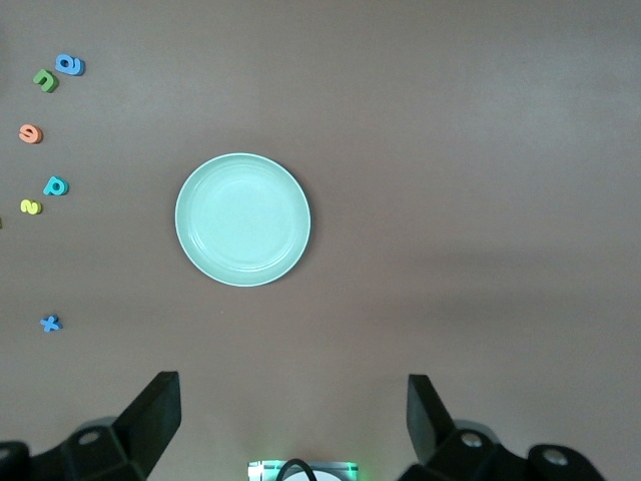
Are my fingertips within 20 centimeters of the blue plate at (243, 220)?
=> no
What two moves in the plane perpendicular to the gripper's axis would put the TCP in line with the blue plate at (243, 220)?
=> left by 10.5 centimeters; up by 4.2 centimeters
